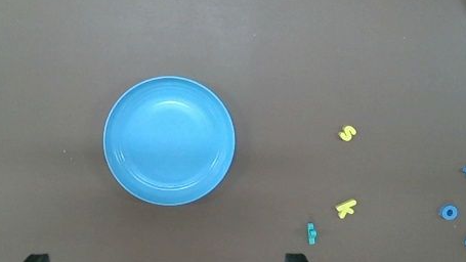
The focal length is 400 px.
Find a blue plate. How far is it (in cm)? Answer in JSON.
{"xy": [168, 129], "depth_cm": 61.4}
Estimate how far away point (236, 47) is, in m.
0.611
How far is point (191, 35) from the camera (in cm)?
60.7
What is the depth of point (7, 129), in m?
0.614
